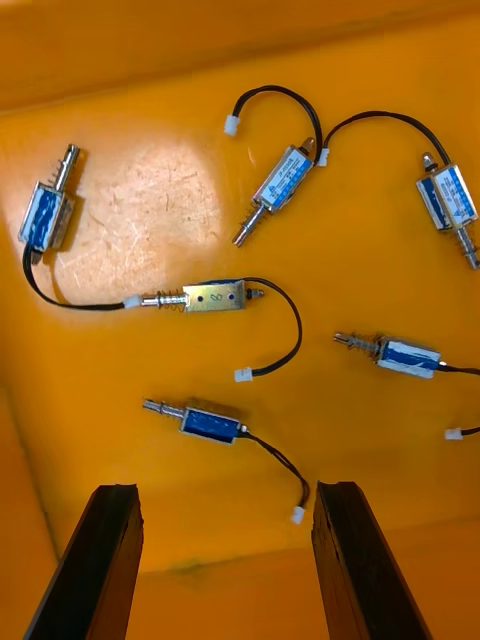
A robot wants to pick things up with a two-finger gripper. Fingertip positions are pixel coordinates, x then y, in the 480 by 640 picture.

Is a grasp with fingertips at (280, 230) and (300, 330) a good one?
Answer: No

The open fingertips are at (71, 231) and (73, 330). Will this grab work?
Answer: No

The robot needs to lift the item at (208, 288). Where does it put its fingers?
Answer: [[187, 342], [195, 243]]

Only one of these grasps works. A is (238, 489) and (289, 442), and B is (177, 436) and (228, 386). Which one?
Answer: B

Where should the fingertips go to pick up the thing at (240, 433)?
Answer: [[200, 448], [222, 387]]

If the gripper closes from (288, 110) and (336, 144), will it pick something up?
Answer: No

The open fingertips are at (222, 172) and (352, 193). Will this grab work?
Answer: Yes

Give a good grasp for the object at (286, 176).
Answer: [[249, 162], [314, 203]]

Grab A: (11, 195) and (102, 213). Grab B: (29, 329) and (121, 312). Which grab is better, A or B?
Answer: A

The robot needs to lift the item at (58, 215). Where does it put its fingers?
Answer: [[14, 211], [88, 236]]

